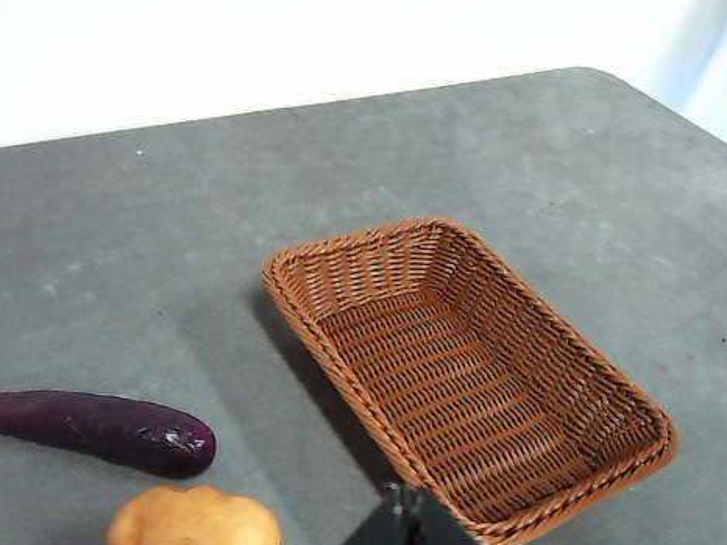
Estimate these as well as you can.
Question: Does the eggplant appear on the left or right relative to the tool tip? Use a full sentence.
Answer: With respect to the fingers, the eggplant is located on the left.

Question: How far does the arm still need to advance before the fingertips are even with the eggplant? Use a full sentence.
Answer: Projected onto the approach axis, the distance from the fingertips to the eggplant comes to 0.291m.

